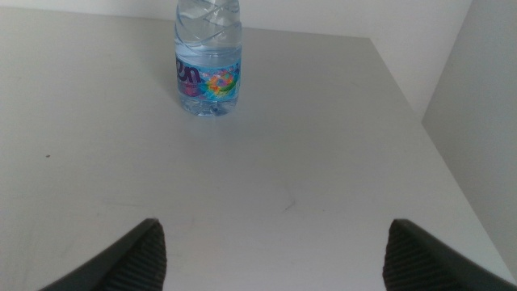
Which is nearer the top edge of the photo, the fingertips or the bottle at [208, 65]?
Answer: the bottle at [208, 65]
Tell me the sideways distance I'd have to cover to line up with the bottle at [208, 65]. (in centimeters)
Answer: 5.3 left
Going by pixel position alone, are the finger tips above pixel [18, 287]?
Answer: yes
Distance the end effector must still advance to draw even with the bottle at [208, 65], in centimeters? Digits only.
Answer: 24.4
